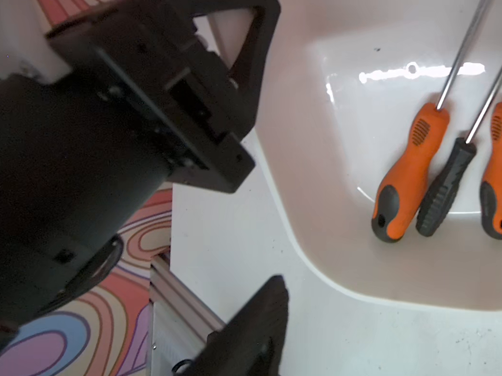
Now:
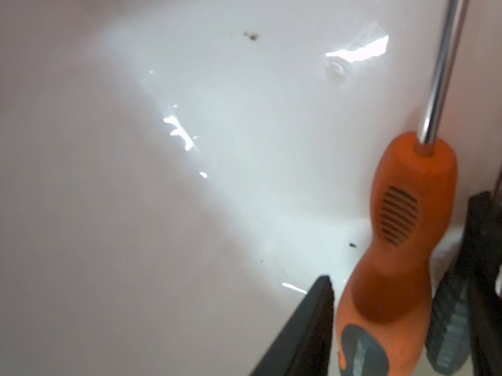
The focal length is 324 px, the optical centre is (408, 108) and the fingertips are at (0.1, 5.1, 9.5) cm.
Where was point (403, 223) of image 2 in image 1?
[422, 135]
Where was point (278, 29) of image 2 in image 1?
[390, 47]
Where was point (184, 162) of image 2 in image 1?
[327, 108]
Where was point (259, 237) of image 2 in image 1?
[349, 160]
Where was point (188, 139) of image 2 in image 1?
[332, 96]
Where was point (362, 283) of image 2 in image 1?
[396, 165]
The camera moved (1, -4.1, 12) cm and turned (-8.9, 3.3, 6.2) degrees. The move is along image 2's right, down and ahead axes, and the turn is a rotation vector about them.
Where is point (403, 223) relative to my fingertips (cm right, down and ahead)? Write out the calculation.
In image 1: (422, 135)
Lens distortion: small
Without the rotation = (422, 135) rotated by (8.9, -3.3, -6.2) degrees = (403, 84)
Parallax in y = 84 − 223 = -139 px
Pixels from centre = 84 − 108 = -24 px
Depth = (focal length × move down − pixels from centre × move ahead) ÷ parallax = (324 × (-4.1) − (-24) × 12) ÷ (-139) = (-1328.4 − (-288)) ÷ (-139) = -1040.4 ÷ (-139) = 7.5 cm
Right of the camera ≈ -0.1 cm
Down from the camera ≈ 2.5 cm
Offset = (right, down, depth) − fingertips = (-0.1, 2.5, 7.5) − (0.1, 5.1, 9.5) = (-0.2, -2.6, -2.0) cm
Would the fingertips close on that exact spot? no
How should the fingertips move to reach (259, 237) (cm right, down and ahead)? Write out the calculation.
In image 1: (349, 160)
Lens distortion: small
Without the rotation = (349, 160) rotated by (8.9, -3.3, -6.2) degrees = (334, 117)
Parallax in y = 117 − 237 = -120 px
Pixels from centre = 117 − 108 = 9 px
Depth = (focal length × move down − pixels from centre × move ahead) ÷ parallax = (324 × (-4.1) − 9 × 12) ÷ (-120) = (-1328.4 − 108) ÷ (-120) = -1436.4 ÷ (-120) = 12.0 cm
Right of the camera ≈ -5.5 cm
Down from the camera ≈ 4.5 cm
Offset = (right, down, depth) − fingertips = (-5.5, 4.5, 12.0) − (0.1, 5.1, 9.5) = (-5.6, -0.6, 2.5) cm
Would the fingertips close on that exact spot? no
